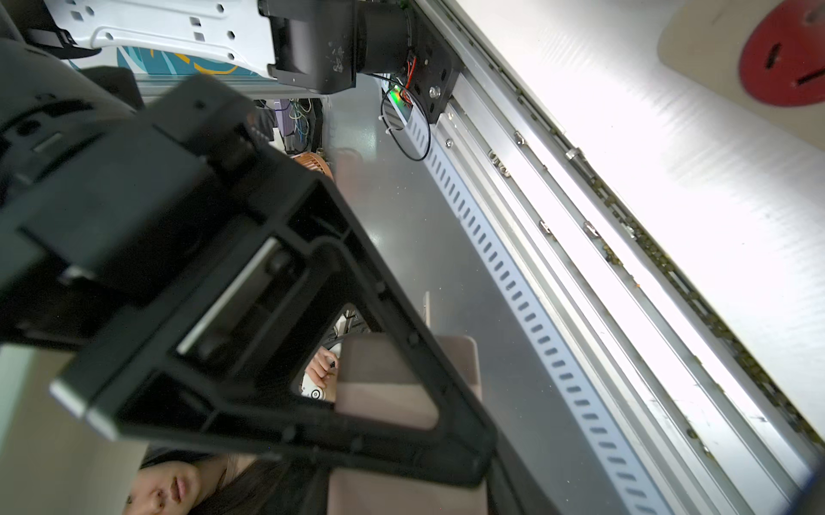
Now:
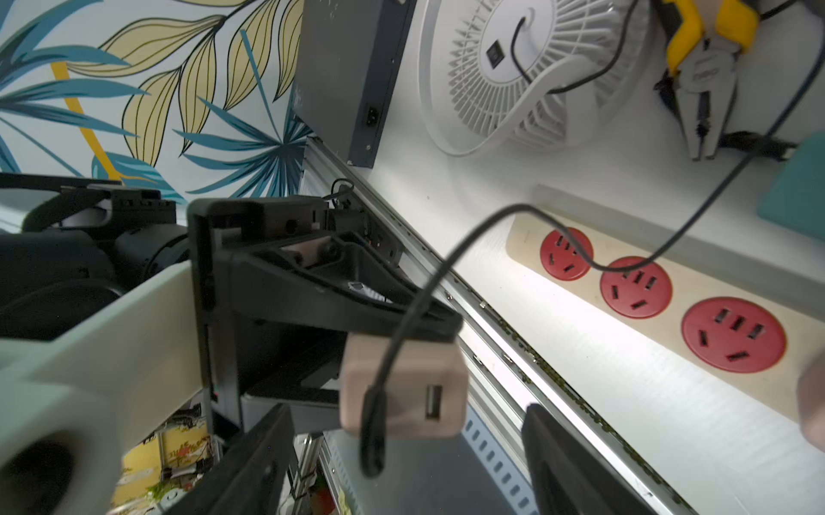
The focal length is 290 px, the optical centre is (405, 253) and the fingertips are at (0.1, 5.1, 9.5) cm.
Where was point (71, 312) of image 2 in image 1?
out of view
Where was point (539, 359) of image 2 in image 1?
[640, 236]
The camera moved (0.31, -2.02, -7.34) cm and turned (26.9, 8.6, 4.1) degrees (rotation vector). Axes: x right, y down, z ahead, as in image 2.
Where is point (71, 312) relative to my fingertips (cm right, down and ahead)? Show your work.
Match in image 1: out of view, so can't triangulate
Estimated depth ≈ 12.2 cm
Right of the camera ≈ -14.1 cm
Down from the camera ≈ 2.3 cm
From the fingertips = (right, down, depth) - fingertips = (-14.1, 2.3, 12.2) - (0.1, 5.1, 9.5) = (-14.2, -2.8, 2.7) cm
Would the fingertips close on that exact spot? no
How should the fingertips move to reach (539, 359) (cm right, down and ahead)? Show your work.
Match in image 1: (640, 236)
Lens distortion: small
Corrected for the turn = (640, 236) rotated by (-26.9, -8.6, -4.1) degrees = (591, 358)
Disparity in x = 591 - 539 = 52 px
Pixels from centre = 591 - 405 = 186 px
Depth = (focal length · move right - pixels from centre · move ahead) / disparity = (290 · 0.31 - 186 · (-7.34)) / 52 = (89.9 - (-1365.24)) / 52 = 1455.14 / 52 = 28.0 cm
Right of the camera ≈ 13.0 cm
Down from the camera ≈ 9.6 cm
From the fingertips = (right, down, depth) - fingertips = (13.0, 9.6, 28.0) - (0.1, 5.1, 9.5) = (12.9, 4.5, 18.5) cm
Would the fingertips close on that exact spot? no
